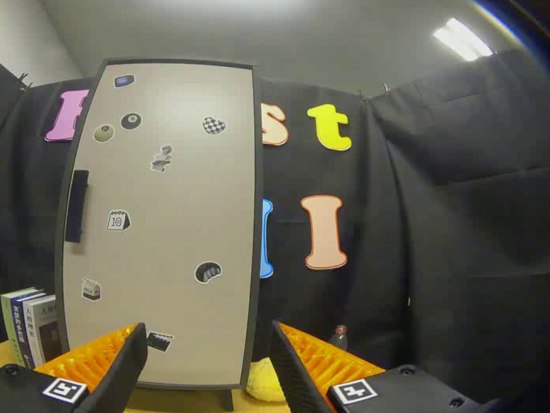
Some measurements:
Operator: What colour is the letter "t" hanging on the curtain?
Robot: The letter "t" is yellow.
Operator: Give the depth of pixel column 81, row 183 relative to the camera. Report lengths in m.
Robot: 0.332 meters
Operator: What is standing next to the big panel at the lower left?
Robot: A few upright books are standing next to it.
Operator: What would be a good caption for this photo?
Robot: A robot gripper faces a pale panel dotted with stickers in front of a dark curtain with colourful letters.
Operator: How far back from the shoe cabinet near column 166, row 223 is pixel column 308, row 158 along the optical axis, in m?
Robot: 0.602 meters
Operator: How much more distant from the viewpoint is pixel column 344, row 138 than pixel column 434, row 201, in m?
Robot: 0.272 meters
